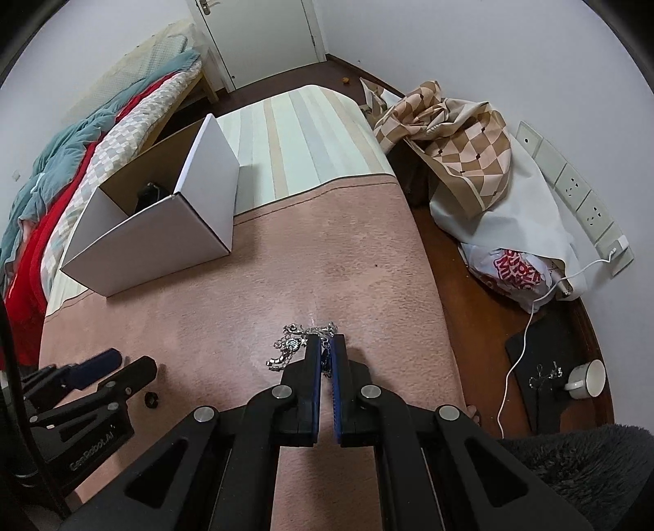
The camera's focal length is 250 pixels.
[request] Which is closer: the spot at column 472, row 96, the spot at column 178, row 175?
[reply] spot at column 178, row 175
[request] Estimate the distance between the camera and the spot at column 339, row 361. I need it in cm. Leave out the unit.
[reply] 9.4
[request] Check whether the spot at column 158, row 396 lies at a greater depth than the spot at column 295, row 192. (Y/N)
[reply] N
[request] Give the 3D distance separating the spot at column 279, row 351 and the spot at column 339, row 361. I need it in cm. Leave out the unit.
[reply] 6.1
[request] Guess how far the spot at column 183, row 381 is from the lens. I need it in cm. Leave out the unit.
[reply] 14.5
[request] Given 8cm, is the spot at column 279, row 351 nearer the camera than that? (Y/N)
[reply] N
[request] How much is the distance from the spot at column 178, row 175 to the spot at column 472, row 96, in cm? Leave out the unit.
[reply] 85.5
